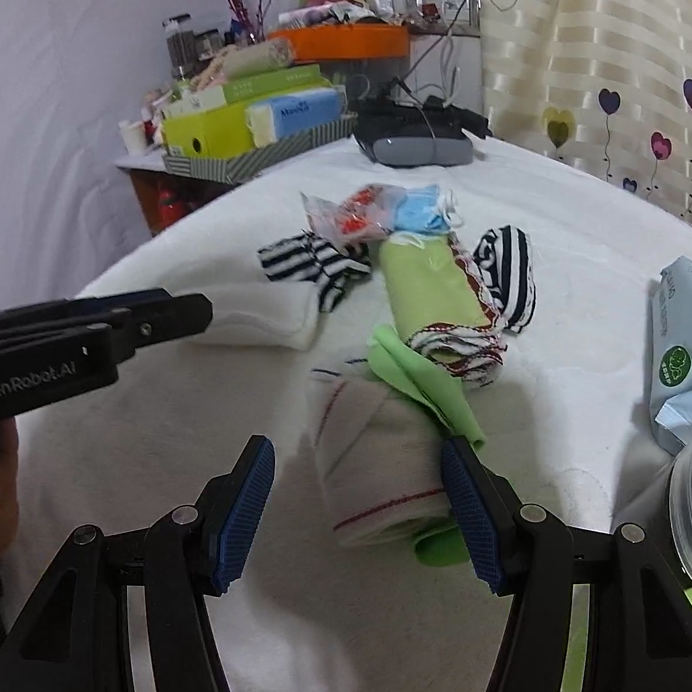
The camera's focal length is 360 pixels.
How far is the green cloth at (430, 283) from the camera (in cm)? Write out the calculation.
True size ≈ 4.2 cm
Endpoints: (388, 294), (466, 275)
Apparent size = √((466 - 388)² + (294 - 275)²) = 80 px
Distance from the camera = focal length · true size / apparent size = 360 · 4.2 / 80 = 18.9 cm
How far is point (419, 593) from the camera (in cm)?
11.6
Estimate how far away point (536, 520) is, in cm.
7.1
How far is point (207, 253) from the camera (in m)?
0.28
